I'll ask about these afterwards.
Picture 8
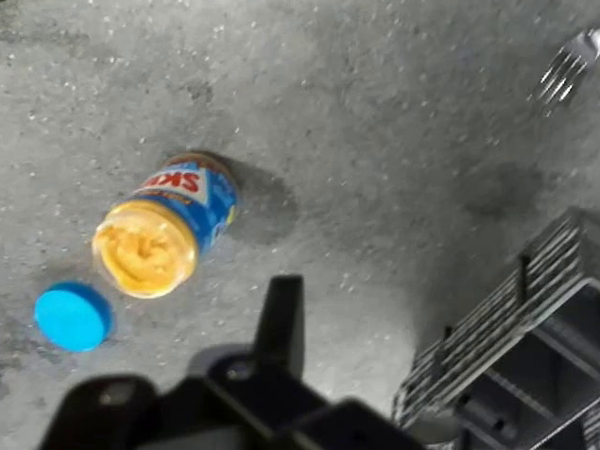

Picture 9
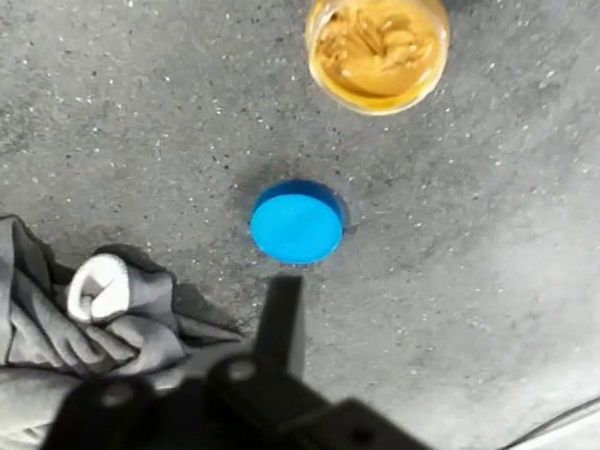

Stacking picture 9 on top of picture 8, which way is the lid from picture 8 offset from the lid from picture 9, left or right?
left

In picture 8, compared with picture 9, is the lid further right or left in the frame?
left

